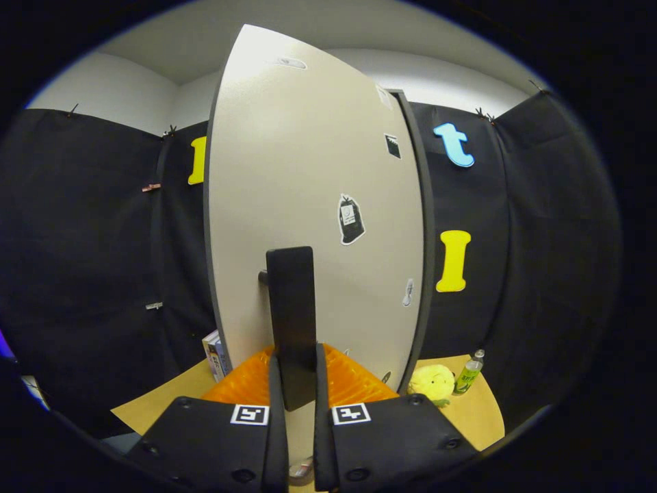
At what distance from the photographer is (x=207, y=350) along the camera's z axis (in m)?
0.551

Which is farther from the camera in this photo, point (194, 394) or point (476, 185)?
point (476, 185)

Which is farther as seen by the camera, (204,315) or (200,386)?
(204,315)

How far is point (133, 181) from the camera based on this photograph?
2.322ft

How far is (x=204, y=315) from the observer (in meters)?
0.905

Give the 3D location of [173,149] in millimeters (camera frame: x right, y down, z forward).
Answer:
(-759, -582, 833)

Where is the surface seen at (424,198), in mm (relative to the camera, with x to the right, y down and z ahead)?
(172, -97, 366)

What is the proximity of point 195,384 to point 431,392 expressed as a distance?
0.772 metres

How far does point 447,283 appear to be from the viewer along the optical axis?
882 millimetres

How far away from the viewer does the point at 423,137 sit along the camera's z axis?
2.690 ft

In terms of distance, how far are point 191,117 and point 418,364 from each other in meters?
1.717

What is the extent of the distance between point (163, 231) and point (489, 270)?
1.548 metres

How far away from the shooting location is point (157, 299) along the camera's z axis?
32.91 inches

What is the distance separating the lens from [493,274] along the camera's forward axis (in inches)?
33.28

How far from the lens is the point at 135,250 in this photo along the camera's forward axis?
2.428 feet

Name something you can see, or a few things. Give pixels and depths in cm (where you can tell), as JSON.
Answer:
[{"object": "shoe cabinet door", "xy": [302, 192]}, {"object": "yellow plush toy", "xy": [431, 382], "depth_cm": 50.1}, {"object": "small green-labelled bottle", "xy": [469, 373], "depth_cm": 45.2}, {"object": "box", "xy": [212, 355], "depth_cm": 55.0}, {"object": "tan tabletop", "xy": [473, 418]}]

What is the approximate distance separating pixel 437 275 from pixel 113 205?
4.796ft

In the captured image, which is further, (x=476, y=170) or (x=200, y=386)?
(x=476, y=170)
